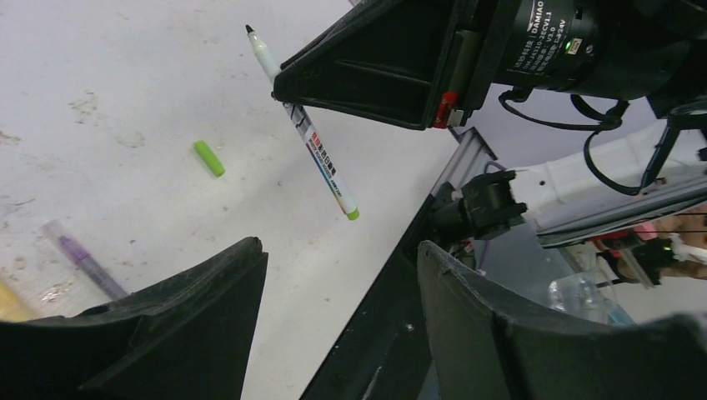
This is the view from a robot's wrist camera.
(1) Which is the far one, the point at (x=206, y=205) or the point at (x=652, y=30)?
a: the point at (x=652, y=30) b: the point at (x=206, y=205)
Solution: b
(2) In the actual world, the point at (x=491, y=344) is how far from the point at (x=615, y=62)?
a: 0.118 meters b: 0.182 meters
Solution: b
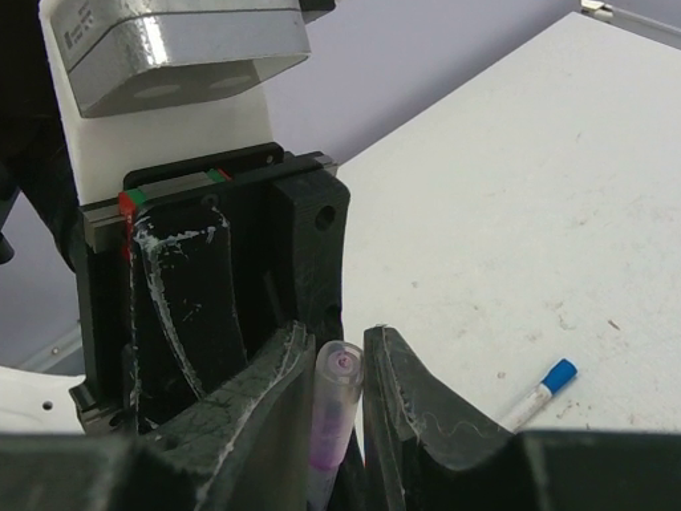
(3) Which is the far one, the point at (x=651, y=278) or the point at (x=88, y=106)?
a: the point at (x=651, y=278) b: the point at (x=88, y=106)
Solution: a
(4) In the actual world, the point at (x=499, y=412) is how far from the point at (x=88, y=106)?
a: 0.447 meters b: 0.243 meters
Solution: a
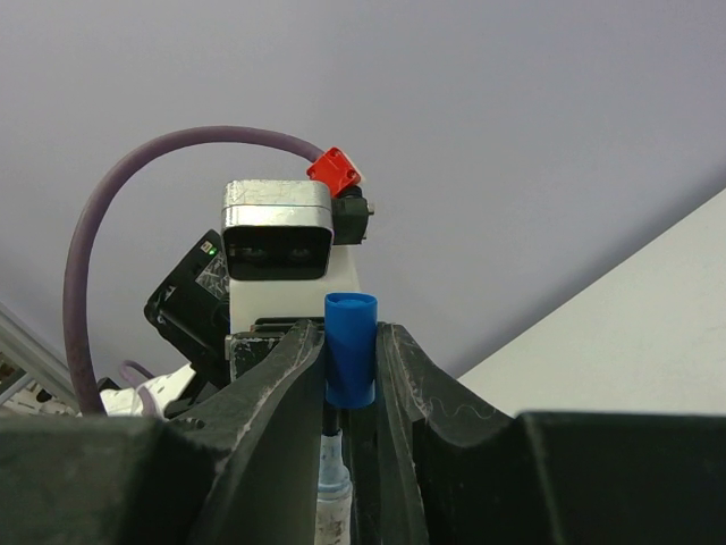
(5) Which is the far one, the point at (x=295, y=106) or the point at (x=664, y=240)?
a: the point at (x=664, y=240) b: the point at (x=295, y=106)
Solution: a
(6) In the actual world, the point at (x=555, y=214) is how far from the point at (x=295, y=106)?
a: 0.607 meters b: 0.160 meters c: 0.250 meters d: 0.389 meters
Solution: d
